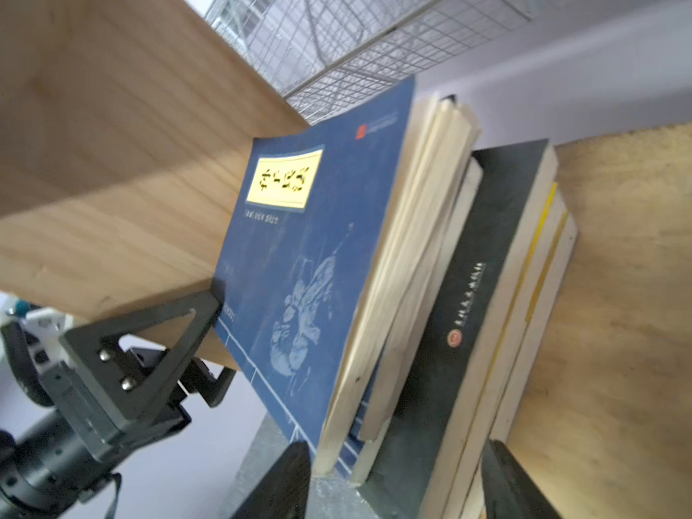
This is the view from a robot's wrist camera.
[INFO] end effector tip to the navy book at pixel x=304, y=230 distance: 102 millimeters.
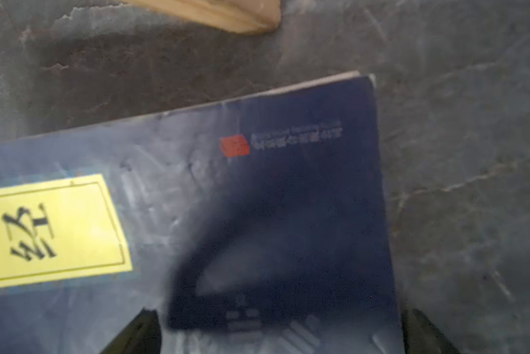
[INFO] end effector tip to the yellow label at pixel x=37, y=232 distance: 77 millimeters.
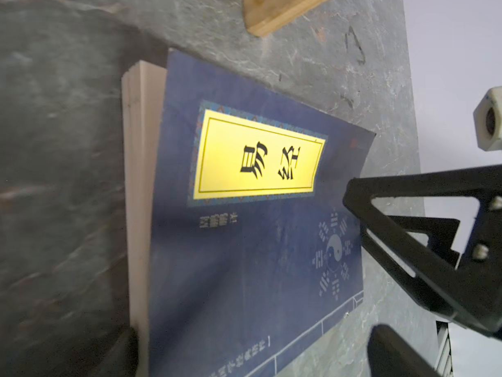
[INFO] end effector tip to the book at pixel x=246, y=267 distance: 35 millimeters.
